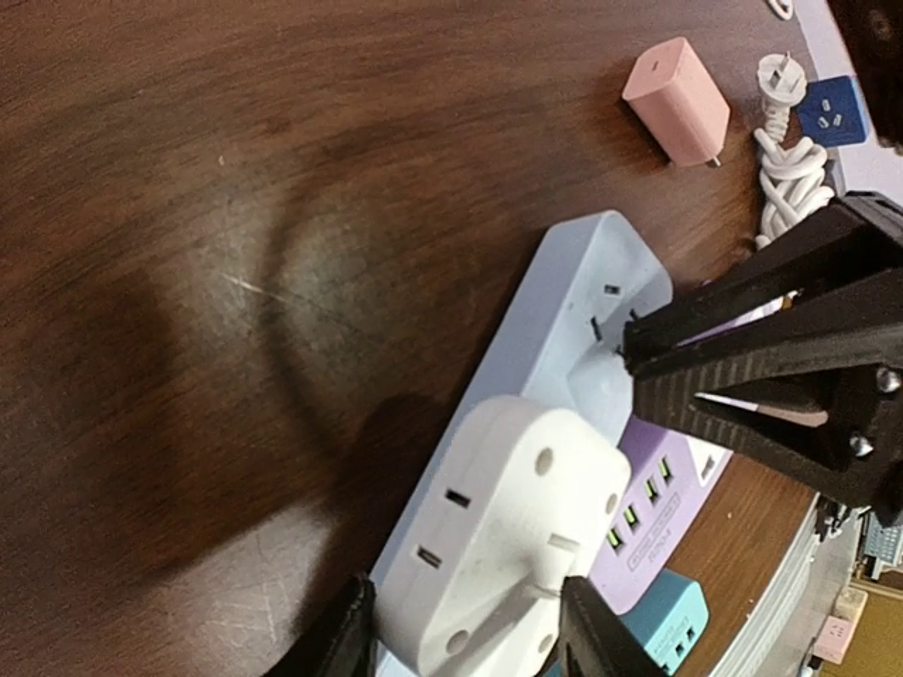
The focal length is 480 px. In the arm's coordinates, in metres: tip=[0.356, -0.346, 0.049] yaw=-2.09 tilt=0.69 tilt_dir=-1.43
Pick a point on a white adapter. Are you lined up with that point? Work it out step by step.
White adapter: at (528, 485)
Spot straight below the gripper: (468, 598)
Error right in the picture ≈ 0.005 m
Error up in the picture ≈ 0.028 m
Picture right, in the arm's axes = (cos(yaw), sin(yaw)) = (cos(-2.09), sin(-2.09)) = (-0.496, -0.868)
Picture up, in the arm's axes = (-sin(yaw), cos(yaw)) = (0.868, -0.496)
Move = error right * picture right + error up * picture up = 0.005 * (-0.496, -0.868) + 0.028 * (0.868, -0.496) = (0.022, -0.018) m
New position = tip + move = (0.356, -0.346) + (0.022, -0.018) = (0.378, -0.364) m
Distance to move = sqrt(0.022^2 + (-0.018)^2) = 0.028 m
Lined up (within 0.02 m)? 0.028 >= 0.02, so no
